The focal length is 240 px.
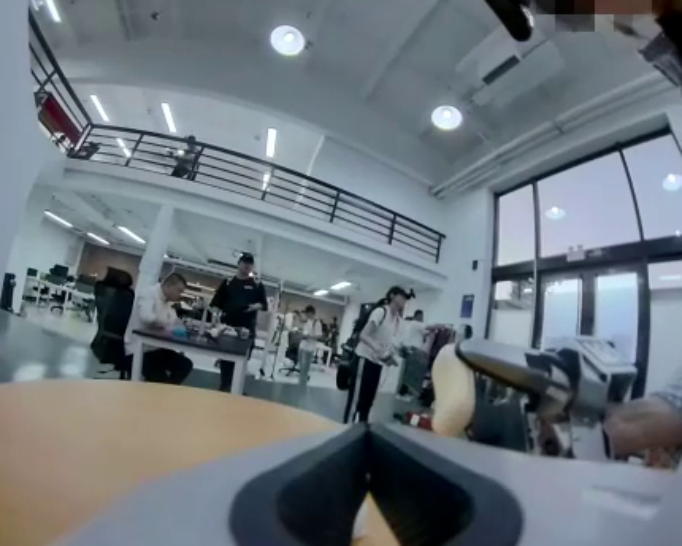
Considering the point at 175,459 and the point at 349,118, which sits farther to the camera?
the point at 349,118

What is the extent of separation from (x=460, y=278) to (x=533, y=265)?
1333mm

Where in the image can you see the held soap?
[452,391]

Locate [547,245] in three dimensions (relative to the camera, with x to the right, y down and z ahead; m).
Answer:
(3.109, -0.528, 2.936)

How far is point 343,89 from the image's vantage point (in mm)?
4062

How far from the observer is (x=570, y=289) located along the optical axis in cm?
246.8

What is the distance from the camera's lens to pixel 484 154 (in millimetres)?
4019

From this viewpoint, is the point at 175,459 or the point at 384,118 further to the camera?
the point at 384,118

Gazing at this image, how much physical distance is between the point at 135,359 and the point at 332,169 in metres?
4.123

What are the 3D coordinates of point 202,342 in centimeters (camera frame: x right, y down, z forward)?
(-94.0, 43.9, 144.3)

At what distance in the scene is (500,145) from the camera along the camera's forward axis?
3.594 meters

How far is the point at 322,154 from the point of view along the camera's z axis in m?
4.315

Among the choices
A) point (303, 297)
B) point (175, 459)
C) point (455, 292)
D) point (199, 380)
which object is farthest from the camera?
point (303, 297)

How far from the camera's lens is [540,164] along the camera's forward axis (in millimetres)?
3081

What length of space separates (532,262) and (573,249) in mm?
694

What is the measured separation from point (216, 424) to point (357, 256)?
3495mm

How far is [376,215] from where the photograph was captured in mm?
4296

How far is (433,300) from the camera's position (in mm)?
4608
